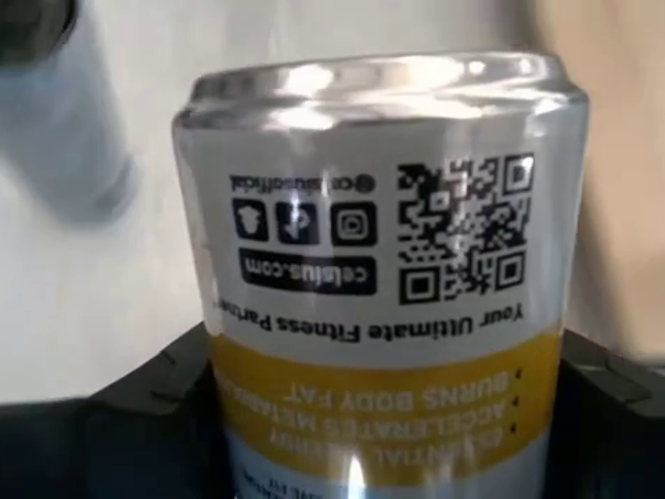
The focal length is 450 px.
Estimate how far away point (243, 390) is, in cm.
6.6
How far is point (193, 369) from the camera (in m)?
0.070
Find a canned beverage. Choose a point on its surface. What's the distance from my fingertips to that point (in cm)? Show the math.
Where the fingertips would meet: pixel (376, 322), depth ~ 10.9 cm
Canned beverage: pixel (381, 171), depth ~ 5.0 cm
Forward = object depth - fingertip depth = 5.0 - 10.9 = -5.9 cm
Right of the fingertips ~ -0.5 cm
Down from the fingertips ~ -2.7 cm
Distance = sqrt(forward**2 + right**2 + down**2) = sqrt((-5.9)**2 + (-0.5)**2 + (-2.7)**2) = 6.5 cm
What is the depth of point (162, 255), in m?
0.283
